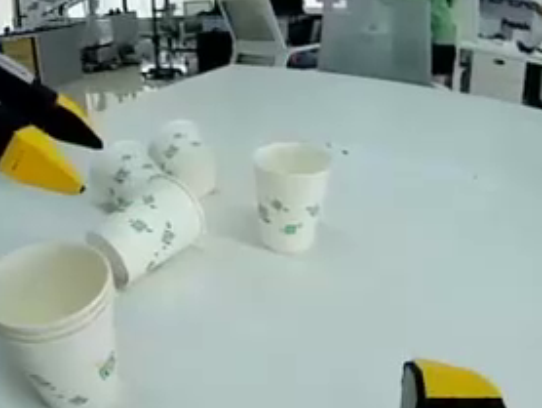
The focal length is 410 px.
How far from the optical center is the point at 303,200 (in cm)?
35.2

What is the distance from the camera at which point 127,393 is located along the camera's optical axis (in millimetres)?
234

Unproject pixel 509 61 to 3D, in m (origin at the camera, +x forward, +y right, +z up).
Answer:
(2.308, 1.660, 0.869)

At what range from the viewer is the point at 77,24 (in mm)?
4310

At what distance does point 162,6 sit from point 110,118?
15.816ft

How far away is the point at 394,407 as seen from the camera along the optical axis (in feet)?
0.772

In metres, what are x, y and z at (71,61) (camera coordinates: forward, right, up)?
(4.412, -2.421, 1.759)

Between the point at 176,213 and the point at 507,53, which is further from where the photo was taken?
the point at 507,53

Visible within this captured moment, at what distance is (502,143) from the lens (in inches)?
26.64

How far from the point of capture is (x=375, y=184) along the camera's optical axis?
51.5 centimetres

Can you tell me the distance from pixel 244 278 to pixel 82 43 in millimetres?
5222

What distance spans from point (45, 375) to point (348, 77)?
1094 mm

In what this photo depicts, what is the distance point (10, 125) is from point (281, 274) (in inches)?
9.76

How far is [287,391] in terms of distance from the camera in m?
0.248

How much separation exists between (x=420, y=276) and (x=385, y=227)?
3.26 inches

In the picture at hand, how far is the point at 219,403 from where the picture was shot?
0.236 meters

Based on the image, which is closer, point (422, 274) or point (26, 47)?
point (422, 274)

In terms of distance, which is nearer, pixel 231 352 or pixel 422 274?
pixel 231 352

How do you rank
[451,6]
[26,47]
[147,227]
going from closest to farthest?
[147,227] < [451,6] < [26,47]

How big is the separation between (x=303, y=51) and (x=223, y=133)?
184.5cm

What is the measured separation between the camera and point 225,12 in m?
2.253

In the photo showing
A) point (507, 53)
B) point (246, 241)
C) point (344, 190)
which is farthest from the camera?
point (507, 53)

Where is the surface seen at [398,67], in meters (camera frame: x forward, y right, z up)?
(1.481, 0.514, 0.505)
